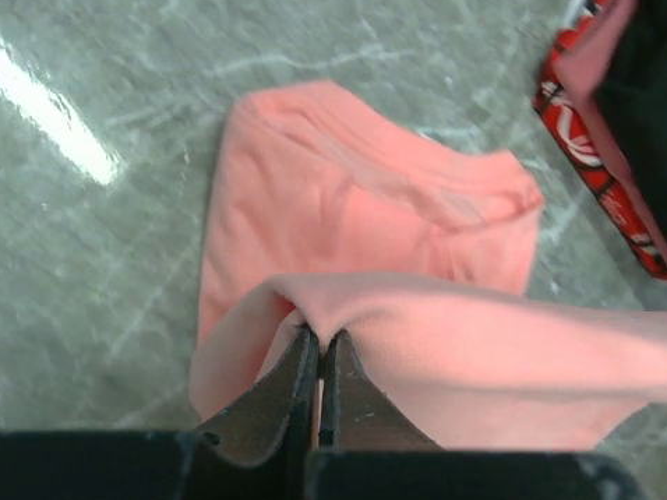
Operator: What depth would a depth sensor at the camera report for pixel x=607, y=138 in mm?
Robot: Approximately 373 millimetres
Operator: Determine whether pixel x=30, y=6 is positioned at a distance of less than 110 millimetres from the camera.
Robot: Nope
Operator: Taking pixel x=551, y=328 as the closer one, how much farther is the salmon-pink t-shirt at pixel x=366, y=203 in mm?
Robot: Approximately 145 millimetres
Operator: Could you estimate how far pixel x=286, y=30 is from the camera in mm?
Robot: Approximately 300 millimetres
